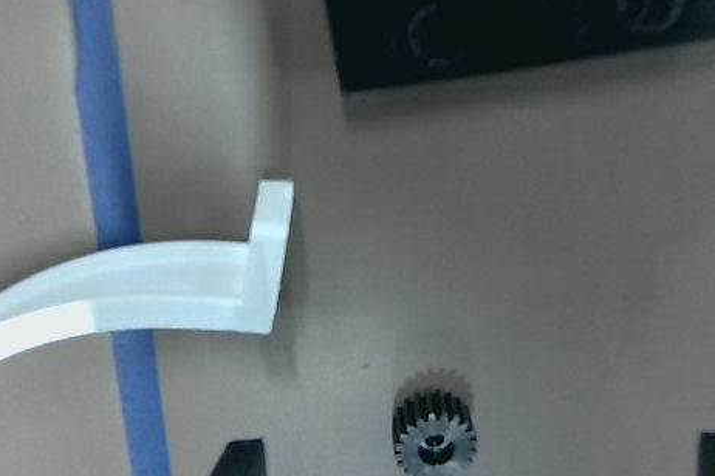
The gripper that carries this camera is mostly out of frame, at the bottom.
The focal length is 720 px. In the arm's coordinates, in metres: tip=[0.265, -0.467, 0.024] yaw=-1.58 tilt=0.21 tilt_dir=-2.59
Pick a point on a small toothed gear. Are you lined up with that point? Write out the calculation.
Small toothed gear: pixel (434, 425)
Going straight down, the gripper lands at: (457, 383)
Gap right in the image ≈ -0.008 m
Gap up in the image ≈ -0.005 m
Image right, in the arm's axes = (cos(yaw), sin(yaw)) = (cos(-1.58), sin(-1.58)) = (-0.009, -1.000)
Image up, in the arm's axes = (-sin(yaw), cos(yaw)) = (1.000, -0.009)
Move = gap right * image right + gap up * image up = -0.008 * (-0.009, -1.000) + (-0.005) * (1.000, -0.009) = (-0.005, 0.008) m
Goal = tip + move = (0.265, -0.467) + (-0.005, 0.008) = (0.260, -0.459) m
Length of the move = sqrt((-0.005)^2 + 0.008^2) = 0.009 m
Lined up (within 0.02 m)? 0.009 < 0.02, so yes
